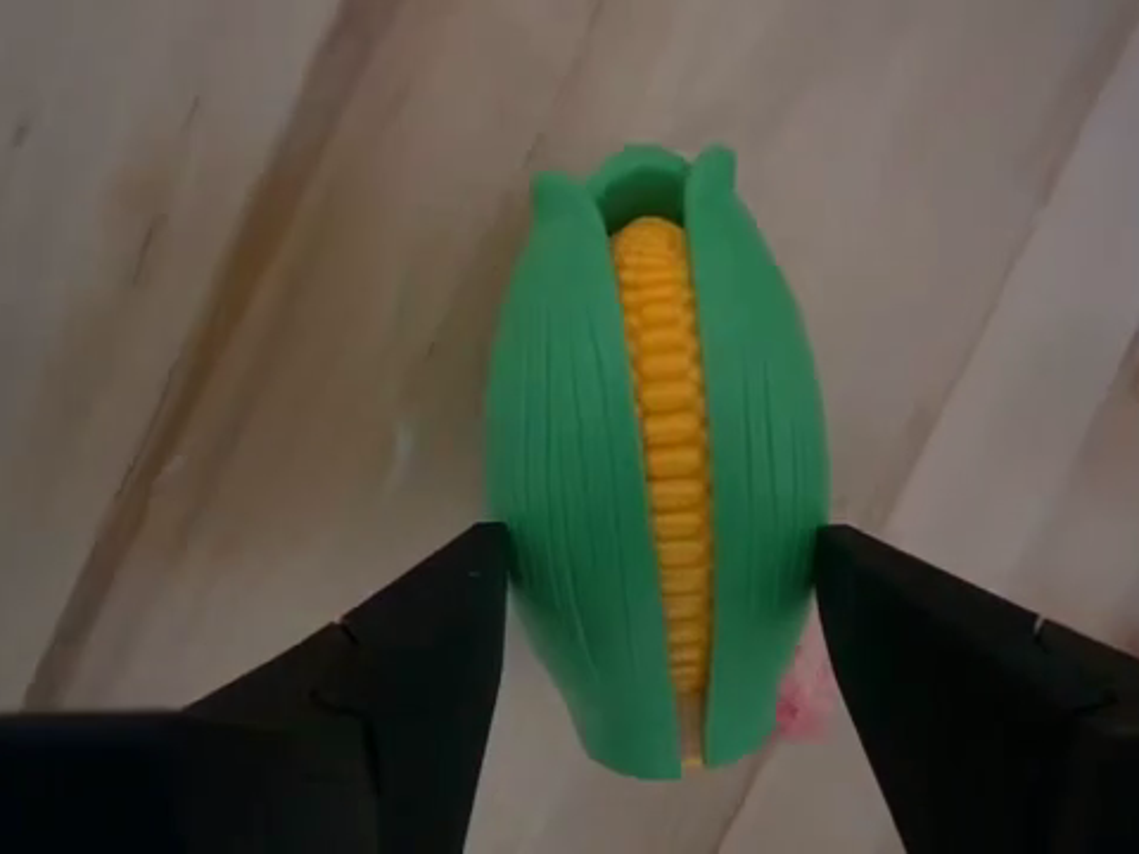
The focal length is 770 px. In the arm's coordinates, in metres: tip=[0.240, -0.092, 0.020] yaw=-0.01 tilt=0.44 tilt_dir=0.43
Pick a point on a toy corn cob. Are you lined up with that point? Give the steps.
Toy corn cob: at (658, 485)
Going straight down, the gripper lands at: (663, 567)
Offset right in the image ≈ -0.006 m
Offset up in the image ≈ 0.015 m
Image right, in the arm's axes = (cos(yaw), sin(yaw)) = (cos(-0.01), sin(-0.01)) = (1.000, -0.010)
Image up, in the arm's axes = (-sin(yaw), cos(yaw)) = (0.010, 1.000)
Move = offset right · image right + offset up · image up = -0.006 · (1.000, -0.010) + 0.015 · (0.010, 1.000) = (-0.006, 0.015) m
Target = tip + move = (0.240, -0.092) + (-0.006, 0.015) = (0.234, -0.077) m
Distance to move = √((-0.006)² + 0.015²) = 0.016 m
Lined up (within 0.02 m)? 0.016 < 0.02, so yes
